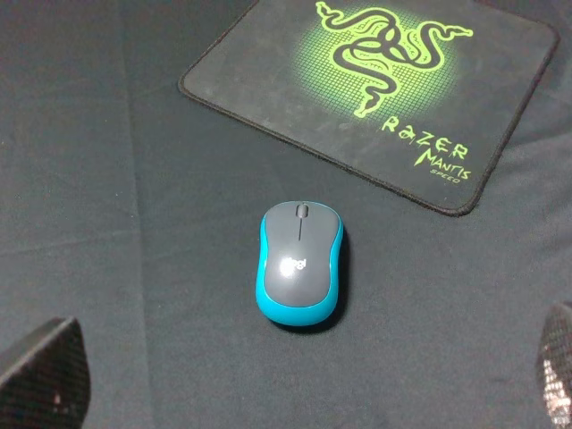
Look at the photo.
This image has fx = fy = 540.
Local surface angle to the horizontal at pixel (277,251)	11°
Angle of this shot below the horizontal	56°
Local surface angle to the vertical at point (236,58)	88°
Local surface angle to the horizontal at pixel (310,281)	21°
